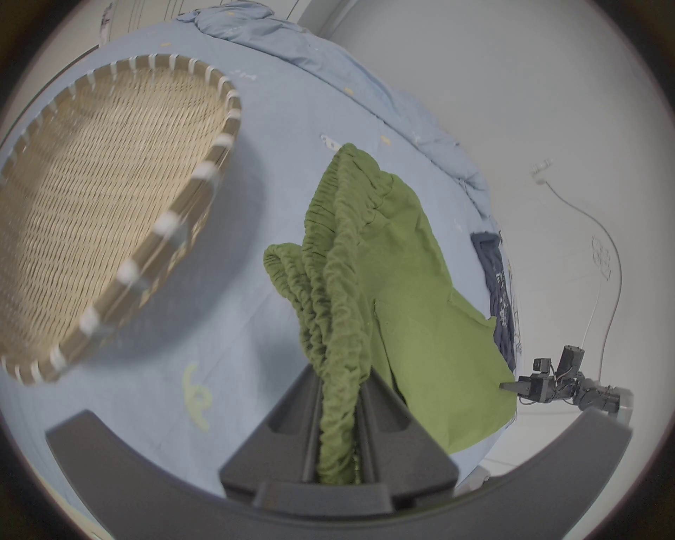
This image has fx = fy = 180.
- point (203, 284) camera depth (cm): 12.2
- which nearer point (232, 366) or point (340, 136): point (232, 366)
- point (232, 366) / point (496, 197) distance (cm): 155.1
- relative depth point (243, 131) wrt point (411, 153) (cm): -26.0
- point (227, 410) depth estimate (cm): 10.4
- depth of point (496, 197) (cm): 94.8
